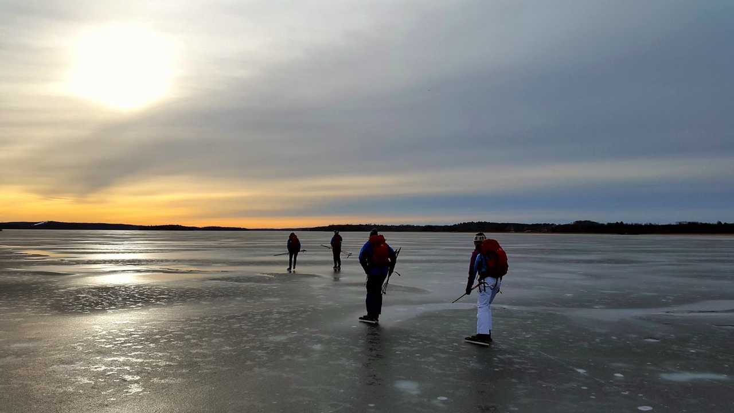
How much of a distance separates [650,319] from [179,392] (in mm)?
9825

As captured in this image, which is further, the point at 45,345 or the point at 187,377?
the point at 45,345

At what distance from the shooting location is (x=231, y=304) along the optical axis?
1354cm

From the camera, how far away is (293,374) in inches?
279

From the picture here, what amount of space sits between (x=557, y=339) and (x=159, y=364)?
6488 millimetres

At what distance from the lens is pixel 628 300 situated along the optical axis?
48.4ft

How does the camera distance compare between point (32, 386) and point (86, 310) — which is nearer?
point (32, 386)

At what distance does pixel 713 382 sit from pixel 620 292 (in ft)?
33.2

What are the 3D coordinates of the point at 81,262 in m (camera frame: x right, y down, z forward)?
(-15.77, 3.09, 30.08)

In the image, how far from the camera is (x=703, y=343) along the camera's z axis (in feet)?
30.3

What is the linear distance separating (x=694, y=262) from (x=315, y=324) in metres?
29.1

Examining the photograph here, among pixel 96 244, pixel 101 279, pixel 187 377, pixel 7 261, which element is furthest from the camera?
pixel 96 244

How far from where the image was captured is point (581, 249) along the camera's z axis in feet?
175

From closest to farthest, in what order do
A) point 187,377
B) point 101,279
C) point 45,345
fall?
point 187,377, point 45,345, point 101,279

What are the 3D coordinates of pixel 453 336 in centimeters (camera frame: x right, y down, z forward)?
(156, 232, 974)

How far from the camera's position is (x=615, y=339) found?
952 cm

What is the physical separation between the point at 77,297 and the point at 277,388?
1064cm

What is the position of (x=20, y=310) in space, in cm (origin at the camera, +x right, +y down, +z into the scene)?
(-788, 235, 1238)

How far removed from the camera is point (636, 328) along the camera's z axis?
10.6 metres

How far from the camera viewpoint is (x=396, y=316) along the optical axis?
1205cm

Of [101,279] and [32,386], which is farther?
[101,279]

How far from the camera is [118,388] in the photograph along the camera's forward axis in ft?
20.8

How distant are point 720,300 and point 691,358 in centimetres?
823
